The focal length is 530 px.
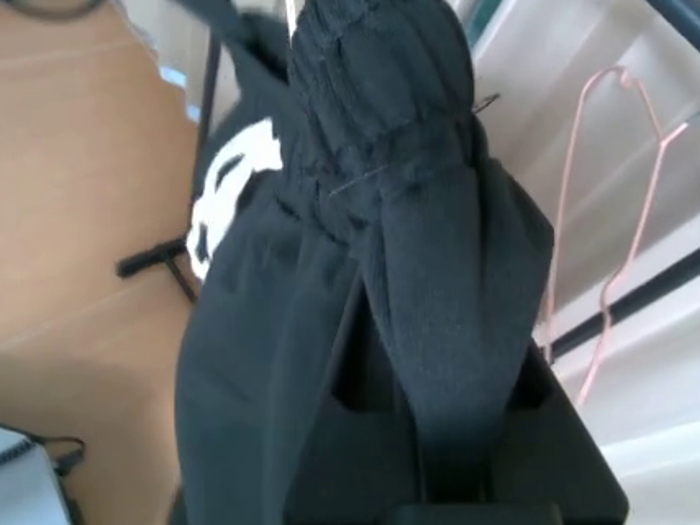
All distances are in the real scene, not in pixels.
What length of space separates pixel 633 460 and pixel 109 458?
105.5 centimetres

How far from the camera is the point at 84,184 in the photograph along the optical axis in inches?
57.39

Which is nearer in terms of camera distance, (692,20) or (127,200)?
(692,20)

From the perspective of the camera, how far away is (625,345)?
31.71 inches

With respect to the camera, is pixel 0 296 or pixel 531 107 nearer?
pixel 531 107

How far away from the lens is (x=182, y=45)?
4.937 feet

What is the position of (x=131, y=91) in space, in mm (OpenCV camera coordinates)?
(-667, -524, 1650)

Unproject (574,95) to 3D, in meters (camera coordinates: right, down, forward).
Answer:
(0.289, -0.215, 0.666)

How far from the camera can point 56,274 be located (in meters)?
1.323

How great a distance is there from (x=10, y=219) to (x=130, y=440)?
2.090 feet

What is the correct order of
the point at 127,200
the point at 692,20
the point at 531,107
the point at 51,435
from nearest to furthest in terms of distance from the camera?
1. the point at 692,20
2. the point at 531,107
3. the point at 51,435
4. the point at 127,200

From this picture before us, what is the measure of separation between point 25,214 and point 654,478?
1508 millimetres

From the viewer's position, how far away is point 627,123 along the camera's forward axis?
2.070 ft

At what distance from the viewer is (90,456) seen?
45.81 inches

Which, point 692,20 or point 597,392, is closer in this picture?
point 692,20

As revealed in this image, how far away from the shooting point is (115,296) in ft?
4.400

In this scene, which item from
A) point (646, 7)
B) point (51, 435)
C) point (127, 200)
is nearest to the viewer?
point (646, 7)

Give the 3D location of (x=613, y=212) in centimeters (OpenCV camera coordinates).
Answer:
(36.1, -6.9, 70.4)

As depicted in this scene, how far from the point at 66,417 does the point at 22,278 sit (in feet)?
1.184

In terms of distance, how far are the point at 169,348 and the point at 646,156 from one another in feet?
3.628

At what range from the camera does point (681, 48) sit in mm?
541

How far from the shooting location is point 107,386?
1.235 m

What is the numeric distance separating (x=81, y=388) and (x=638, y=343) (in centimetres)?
115.0
